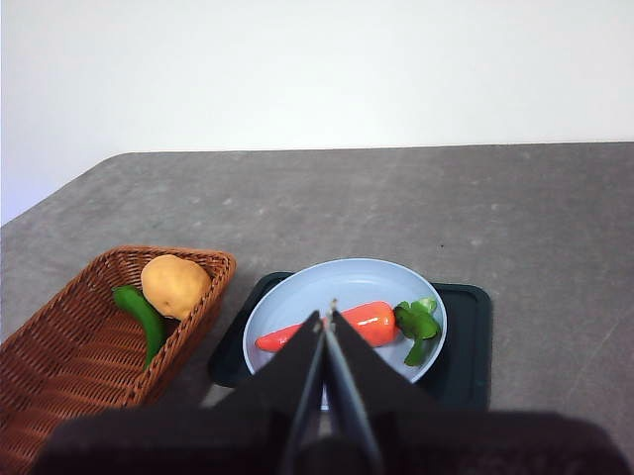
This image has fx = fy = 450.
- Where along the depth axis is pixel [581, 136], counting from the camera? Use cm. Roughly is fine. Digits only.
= 69
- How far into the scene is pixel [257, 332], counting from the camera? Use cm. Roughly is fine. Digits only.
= 44
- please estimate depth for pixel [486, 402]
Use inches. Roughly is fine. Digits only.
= 14
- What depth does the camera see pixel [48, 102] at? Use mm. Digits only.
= 969
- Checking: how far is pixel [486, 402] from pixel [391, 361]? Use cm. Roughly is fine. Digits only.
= 9
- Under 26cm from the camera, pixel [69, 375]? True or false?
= False
